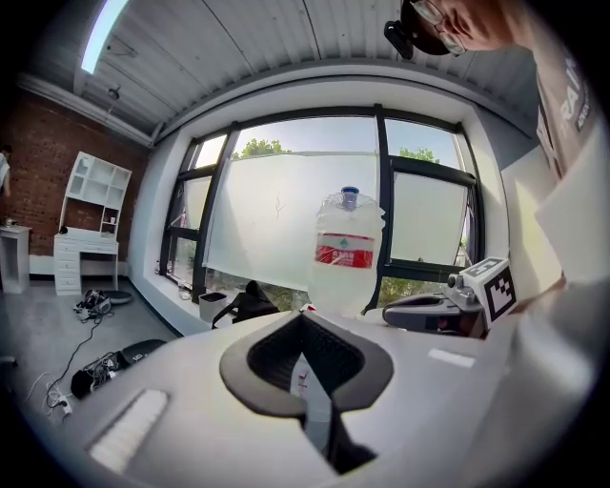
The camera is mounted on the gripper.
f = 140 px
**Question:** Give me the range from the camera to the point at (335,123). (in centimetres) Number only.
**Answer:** 121

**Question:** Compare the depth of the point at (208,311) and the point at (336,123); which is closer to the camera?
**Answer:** point at (208,311)

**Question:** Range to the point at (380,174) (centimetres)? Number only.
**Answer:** 97

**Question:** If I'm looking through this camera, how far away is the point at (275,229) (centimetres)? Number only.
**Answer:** 127

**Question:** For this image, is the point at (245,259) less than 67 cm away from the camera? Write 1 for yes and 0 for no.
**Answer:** 0

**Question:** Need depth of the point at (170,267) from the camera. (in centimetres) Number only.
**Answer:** 166

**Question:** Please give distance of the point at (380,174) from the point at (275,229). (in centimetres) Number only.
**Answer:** 98

